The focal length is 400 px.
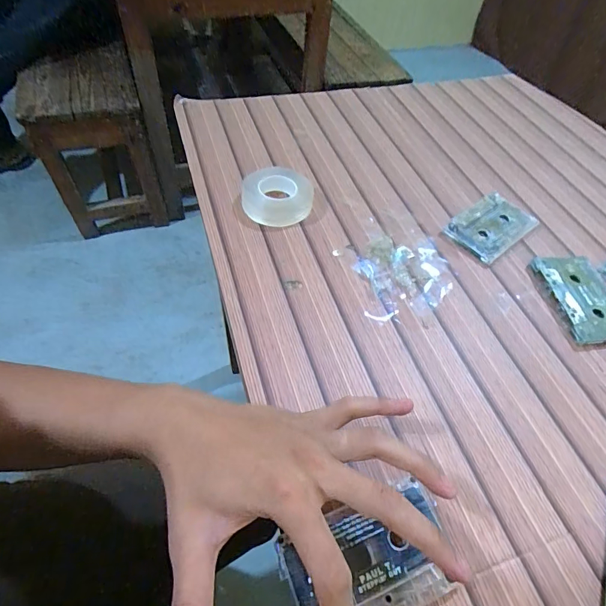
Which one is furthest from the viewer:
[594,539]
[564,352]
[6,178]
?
[6,178]

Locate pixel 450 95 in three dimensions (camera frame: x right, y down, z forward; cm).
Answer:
(23.1, -32.6, 63.0)

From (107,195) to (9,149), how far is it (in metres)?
0.589

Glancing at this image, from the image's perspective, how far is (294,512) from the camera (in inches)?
8.36

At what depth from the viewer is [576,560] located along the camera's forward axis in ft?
0.859

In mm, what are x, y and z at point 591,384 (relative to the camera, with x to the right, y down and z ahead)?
(246, 70, 343)

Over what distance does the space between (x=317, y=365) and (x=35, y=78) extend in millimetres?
1357

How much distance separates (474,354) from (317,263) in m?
0.167

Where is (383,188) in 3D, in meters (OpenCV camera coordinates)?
(0.096, -0.137, 0.481)

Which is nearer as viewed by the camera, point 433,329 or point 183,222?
point 433,329

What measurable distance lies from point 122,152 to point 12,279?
0.593 metres

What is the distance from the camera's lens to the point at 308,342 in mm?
344

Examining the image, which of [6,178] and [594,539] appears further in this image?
[6,178]

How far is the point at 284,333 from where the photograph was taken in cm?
34.4

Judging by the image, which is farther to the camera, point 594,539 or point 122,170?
point 122,170

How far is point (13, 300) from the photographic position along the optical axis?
1.330m

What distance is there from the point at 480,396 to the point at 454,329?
65 millimetres

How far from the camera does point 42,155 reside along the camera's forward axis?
1.254 m

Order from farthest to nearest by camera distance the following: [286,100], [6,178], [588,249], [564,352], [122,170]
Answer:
[6,178] → [122,170] → [286,100] → [588,249] → [564,352]

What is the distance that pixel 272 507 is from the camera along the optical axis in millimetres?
215

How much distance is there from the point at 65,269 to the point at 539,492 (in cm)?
151.0

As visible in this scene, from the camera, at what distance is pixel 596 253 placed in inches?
16.98

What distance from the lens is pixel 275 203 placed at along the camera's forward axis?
1.417 ft
